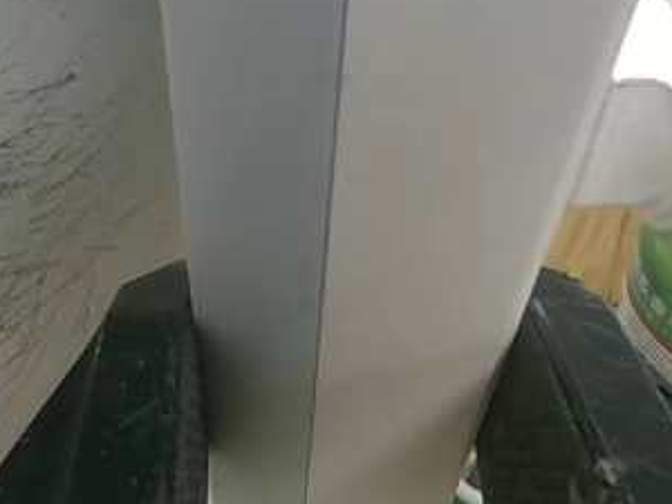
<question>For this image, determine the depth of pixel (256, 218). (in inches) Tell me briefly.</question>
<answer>It's 2.6 in away.</answer>
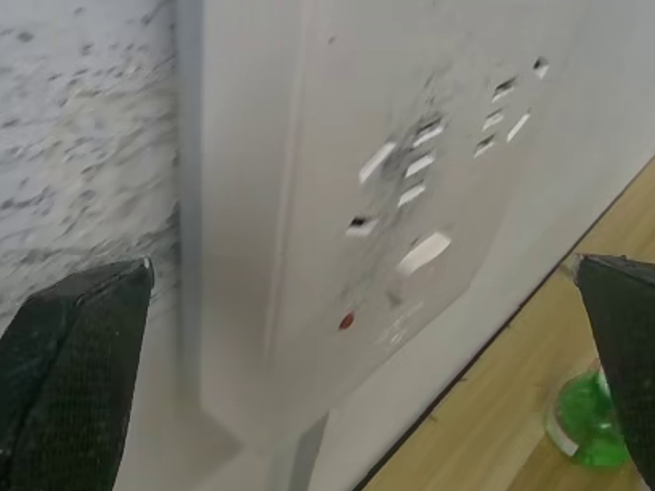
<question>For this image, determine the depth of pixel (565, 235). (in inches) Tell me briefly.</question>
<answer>It's 16.4 in away.</answer>
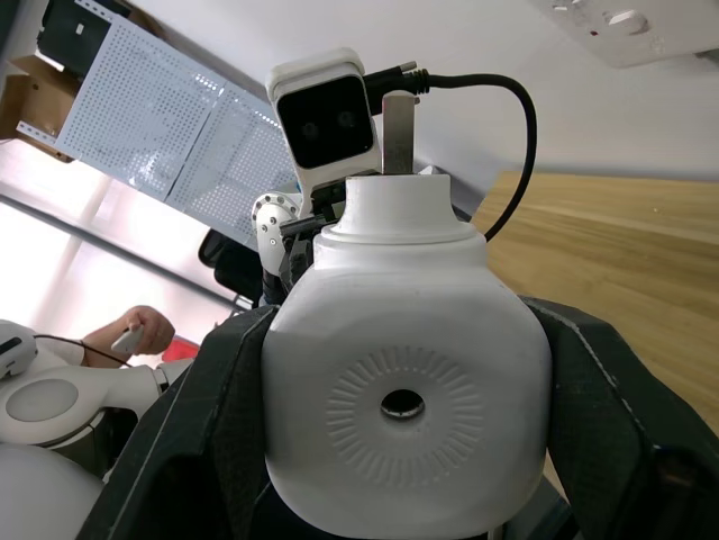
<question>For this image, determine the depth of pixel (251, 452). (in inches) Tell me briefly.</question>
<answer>It's 3.0 in away.</answer>
